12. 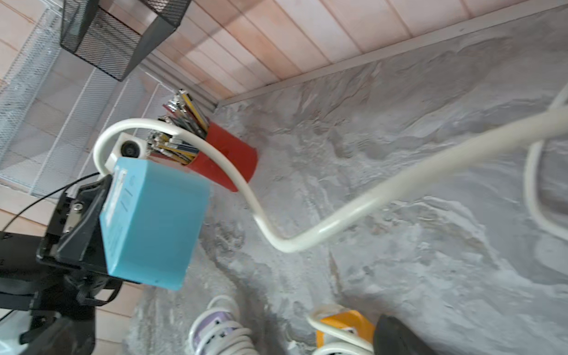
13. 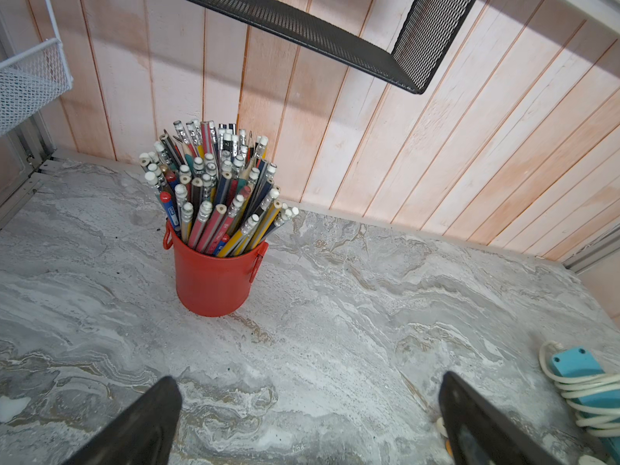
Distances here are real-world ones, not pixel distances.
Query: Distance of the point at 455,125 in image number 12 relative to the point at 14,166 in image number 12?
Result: ~29.7 inches
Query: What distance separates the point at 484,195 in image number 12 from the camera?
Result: ~12.2 inches
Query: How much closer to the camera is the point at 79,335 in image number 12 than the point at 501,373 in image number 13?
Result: 3.0 inches
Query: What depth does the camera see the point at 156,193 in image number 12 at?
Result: ~4.9 inches
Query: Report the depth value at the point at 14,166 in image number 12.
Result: ~21.7 inches
